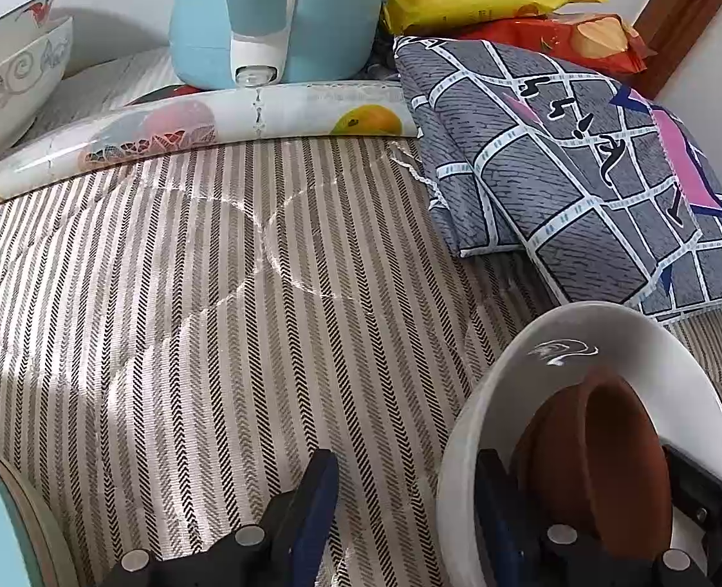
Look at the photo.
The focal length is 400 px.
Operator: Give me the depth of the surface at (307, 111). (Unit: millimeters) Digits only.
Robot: 197
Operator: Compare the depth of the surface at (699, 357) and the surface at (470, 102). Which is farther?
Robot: surface at (699, 357)
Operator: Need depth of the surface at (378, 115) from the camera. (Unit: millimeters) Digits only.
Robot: 207
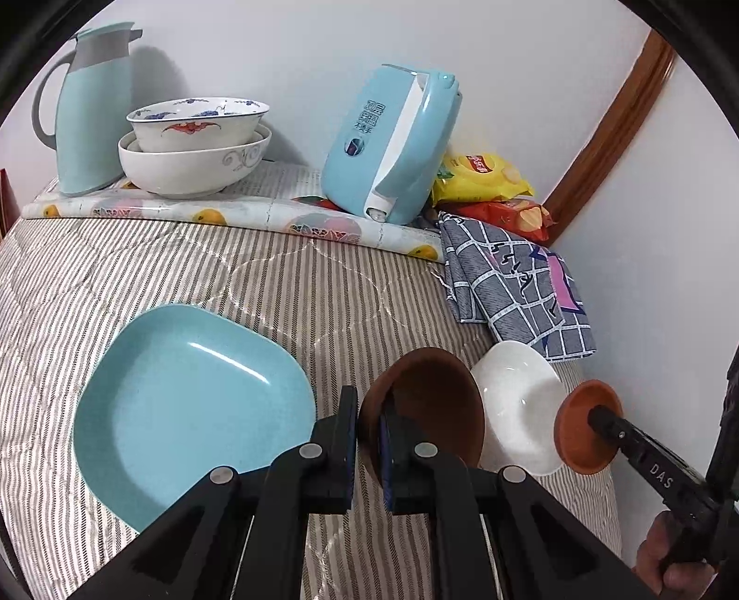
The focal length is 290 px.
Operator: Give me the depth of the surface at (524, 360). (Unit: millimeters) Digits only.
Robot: 240
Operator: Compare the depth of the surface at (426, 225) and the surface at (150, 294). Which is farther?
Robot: surface at (426, 225)
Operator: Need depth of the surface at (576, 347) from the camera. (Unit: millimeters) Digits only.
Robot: 341
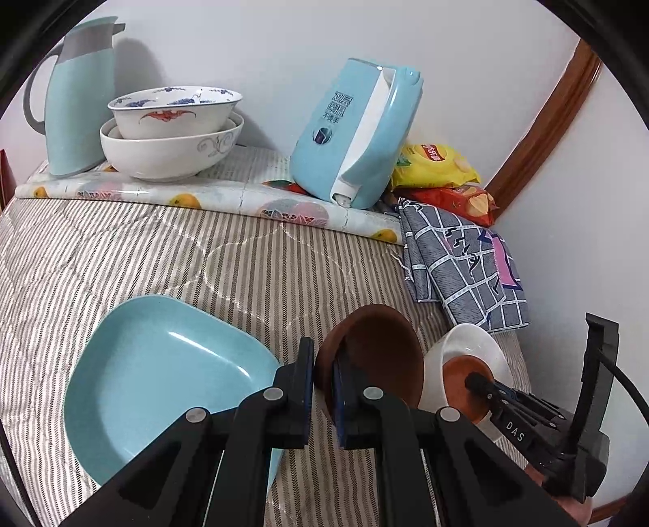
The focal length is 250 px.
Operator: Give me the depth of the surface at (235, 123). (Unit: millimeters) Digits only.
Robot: 269
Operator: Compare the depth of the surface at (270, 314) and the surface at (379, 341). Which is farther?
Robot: surface at (270, 314)
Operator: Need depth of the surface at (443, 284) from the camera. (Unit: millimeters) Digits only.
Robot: 259
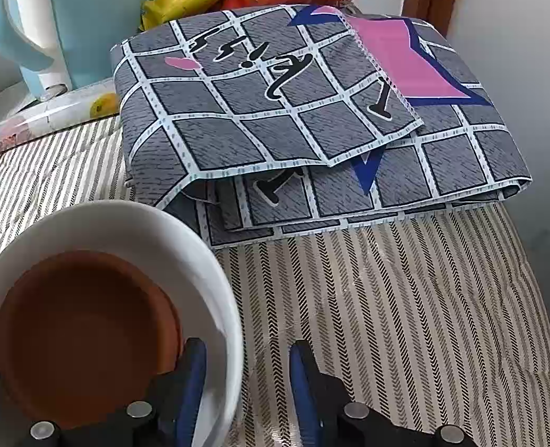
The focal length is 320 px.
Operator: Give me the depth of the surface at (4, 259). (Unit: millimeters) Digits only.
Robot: 104
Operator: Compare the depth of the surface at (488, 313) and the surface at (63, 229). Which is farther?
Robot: surface at (488, 313)
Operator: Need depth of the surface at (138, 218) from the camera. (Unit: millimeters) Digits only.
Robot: 118
